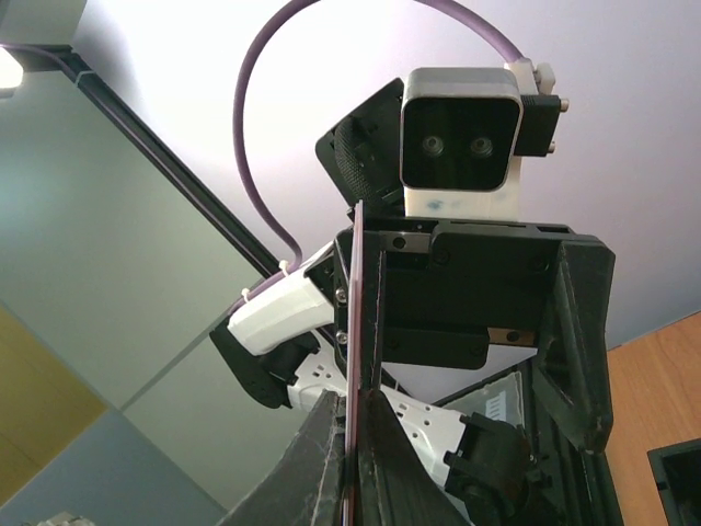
> Quick one: depth of the point at <553, 388>? A rough figure will do. Say it as you would aloud.
One hundred fifty-six millimetres.
> How much farther off is the point at <130, 386> than the point at <516, 332>? A rough figure will do. Say it as you would aloud.
One thousand fifty-two millimetres.
> Compute the depth of the point at <507, 433> in camera coordinates. A rough figure will do. Say it as you would aloud.
Four hundred twenty-eight millimetres.
> What margin of depth does the point at <306, 141> have over the point at <639, 415>? A rough figure will do. Say it as you would aloud.
One hundred ninety-one millimetres.
> Please report the distance between the lens and the point at <479, 462>. A rough figure will do. Say it as you would aloud.
Four hundred ten millimetres.
> Kindly provide the distance between the point at <130, 386> and the point at <507, 433>. A rough figure will do. Say it as you would aloud.
One thousand one hundred sixty-six millimetres.
> How far do you reckon the point at <479, 462> is from the point at <306, 141>? A rough figure will do. Say it as you would aloud.
Five hundred one millimetres.
